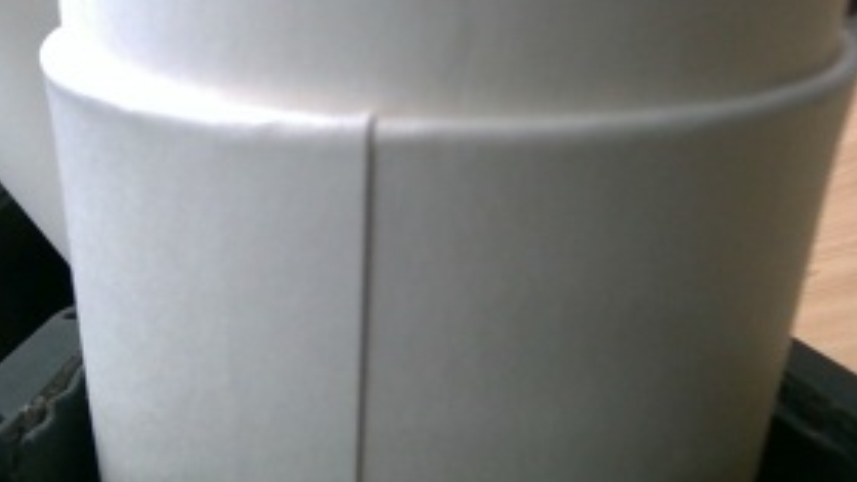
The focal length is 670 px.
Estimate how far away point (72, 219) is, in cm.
6.1
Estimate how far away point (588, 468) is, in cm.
5.4
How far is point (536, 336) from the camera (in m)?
0.049
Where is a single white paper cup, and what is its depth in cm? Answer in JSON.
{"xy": [428, 348], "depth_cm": 4.9}
